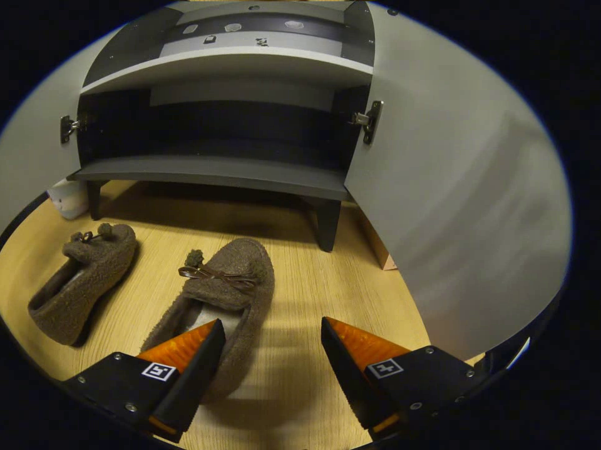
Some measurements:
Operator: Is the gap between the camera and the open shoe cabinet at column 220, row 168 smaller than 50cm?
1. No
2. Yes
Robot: 2
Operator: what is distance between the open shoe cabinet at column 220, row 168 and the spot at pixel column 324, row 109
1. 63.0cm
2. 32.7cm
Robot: 2
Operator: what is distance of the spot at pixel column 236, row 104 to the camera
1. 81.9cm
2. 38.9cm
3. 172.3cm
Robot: 2
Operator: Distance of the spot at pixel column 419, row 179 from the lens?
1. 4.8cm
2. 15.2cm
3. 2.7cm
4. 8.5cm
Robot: 2
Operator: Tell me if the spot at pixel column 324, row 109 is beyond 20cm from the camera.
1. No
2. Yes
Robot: 2
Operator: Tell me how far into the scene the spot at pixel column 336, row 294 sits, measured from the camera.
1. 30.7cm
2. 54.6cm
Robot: 1
